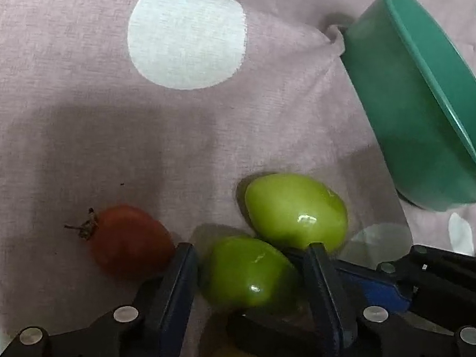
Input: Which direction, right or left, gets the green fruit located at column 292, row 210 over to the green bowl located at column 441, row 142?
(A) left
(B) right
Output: B
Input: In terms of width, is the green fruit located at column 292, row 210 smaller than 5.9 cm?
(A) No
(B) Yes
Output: B
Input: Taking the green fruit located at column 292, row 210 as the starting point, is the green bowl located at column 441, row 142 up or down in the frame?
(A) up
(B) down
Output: A
